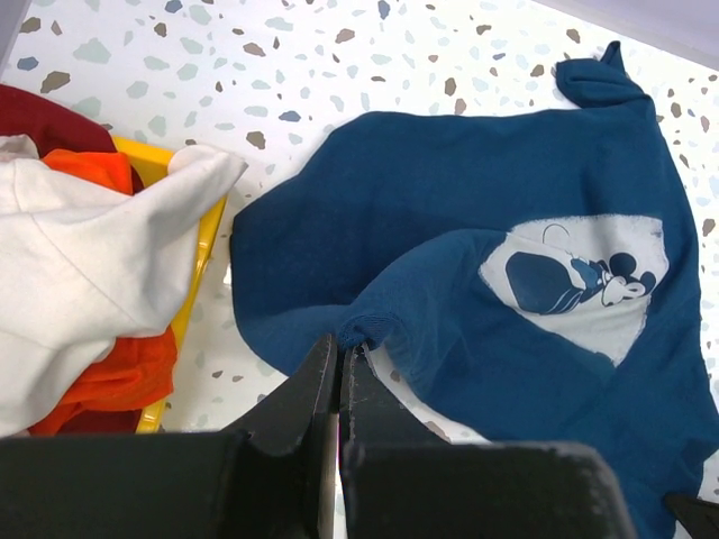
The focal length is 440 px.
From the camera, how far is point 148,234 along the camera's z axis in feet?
0.822

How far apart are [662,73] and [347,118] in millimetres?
378

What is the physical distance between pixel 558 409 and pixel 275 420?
39.4cm

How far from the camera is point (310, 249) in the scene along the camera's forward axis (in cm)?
38.6

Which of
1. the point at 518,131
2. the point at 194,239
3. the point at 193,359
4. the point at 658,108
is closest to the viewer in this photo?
the point at 194,239

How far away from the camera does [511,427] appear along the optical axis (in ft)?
1.291

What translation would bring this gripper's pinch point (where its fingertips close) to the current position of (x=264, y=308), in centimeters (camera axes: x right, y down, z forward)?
(-7.8, 0.5, 22.2)

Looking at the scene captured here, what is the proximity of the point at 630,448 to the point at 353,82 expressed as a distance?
17.40 inches

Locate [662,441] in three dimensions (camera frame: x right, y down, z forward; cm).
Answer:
(28.5, 16.2, 41.7)

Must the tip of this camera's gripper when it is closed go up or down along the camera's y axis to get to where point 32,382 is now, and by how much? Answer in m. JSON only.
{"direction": "down", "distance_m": 0.031}

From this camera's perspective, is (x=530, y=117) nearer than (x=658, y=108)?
Yes

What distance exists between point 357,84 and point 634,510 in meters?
0.484

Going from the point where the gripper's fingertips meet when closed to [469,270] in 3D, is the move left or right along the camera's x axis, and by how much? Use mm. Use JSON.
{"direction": "right", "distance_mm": 100}

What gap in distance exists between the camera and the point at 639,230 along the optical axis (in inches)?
17.15

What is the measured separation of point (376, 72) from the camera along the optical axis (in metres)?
0.427

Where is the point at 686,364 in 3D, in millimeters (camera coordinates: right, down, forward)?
(320, 91, 433)

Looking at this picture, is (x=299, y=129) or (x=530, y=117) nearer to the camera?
(x=299, y=129)

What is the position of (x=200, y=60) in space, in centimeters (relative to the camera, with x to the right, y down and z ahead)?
(-15.1, -19.4, 39.4)

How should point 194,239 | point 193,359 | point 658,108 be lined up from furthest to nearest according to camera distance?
1. point 658,108
2. point 193,359
3. point 194,239

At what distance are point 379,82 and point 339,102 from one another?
0.151 ft

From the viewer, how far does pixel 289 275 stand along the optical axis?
0.380 meters

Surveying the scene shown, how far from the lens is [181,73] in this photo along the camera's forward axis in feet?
1.276

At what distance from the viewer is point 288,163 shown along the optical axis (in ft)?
1.304

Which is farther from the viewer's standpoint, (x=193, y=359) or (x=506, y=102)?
(x=506, y=102)

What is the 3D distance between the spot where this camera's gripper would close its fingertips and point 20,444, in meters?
0.118

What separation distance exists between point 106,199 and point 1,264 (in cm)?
7.0

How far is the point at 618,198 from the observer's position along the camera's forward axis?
0.441m
